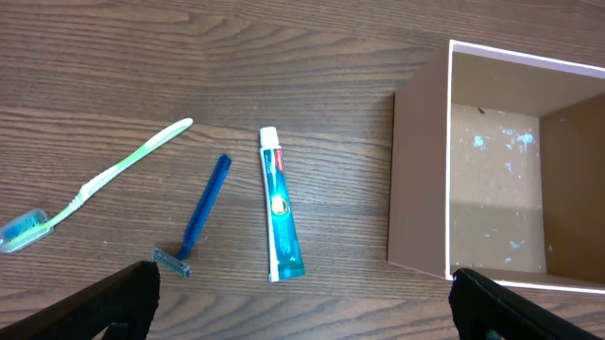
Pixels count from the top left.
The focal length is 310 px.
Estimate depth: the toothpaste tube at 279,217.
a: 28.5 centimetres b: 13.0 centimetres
a
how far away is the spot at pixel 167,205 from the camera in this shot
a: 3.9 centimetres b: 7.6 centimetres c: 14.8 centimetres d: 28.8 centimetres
d
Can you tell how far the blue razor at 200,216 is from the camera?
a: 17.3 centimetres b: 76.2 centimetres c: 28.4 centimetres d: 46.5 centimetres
c
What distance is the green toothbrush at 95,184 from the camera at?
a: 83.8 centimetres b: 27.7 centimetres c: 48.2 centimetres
b
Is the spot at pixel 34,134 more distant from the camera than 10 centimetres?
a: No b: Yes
b
